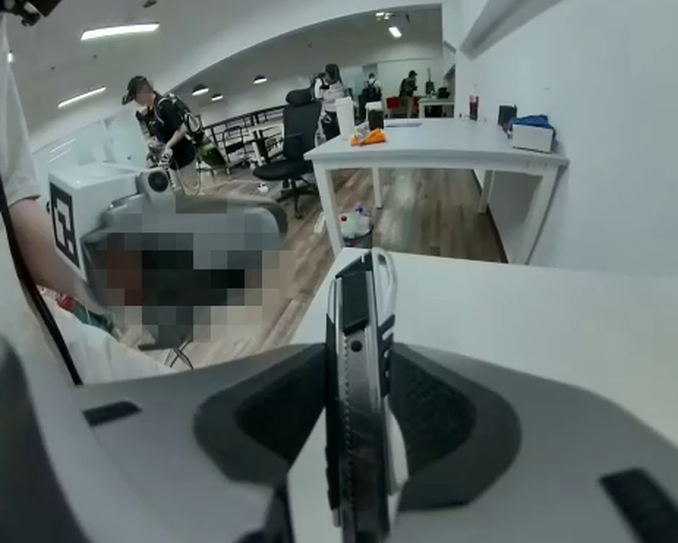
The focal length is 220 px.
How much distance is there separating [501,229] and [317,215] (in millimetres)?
1533

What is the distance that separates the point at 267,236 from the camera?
0.127 m

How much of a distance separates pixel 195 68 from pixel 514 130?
5552 millimetres

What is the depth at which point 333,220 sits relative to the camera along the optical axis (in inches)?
41.67

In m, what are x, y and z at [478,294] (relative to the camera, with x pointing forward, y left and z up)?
(0.218, -0.151, -0.030)

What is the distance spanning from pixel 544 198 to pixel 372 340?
921mm

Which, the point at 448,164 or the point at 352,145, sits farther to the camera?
the point at 352,145

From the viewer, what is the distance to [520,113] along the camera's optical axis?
0.758 metres

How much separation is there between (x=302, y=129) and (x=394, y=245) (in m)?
1.394

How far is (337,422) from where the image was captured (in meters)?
0.098

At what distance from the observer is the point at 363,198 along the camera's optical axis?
2.159 m

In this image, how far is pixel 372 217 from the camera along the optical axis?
1863 millimetres

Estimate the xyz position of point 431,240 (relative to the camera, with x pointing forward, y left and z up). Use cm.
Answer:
(151.6, -67.3, 21.2)

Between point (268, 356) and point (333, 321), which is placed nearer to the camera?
point (268, 356)

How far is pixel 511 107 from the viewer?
802 mm

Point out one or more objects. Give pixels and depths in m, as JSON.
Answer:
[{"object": "utility knife", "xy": [356, 406], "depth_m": 0.100}]

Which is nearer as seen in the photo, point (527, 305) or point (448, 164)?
point (527, 305)

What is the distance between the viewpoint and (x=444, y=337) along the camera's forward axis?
19.5 centimetres
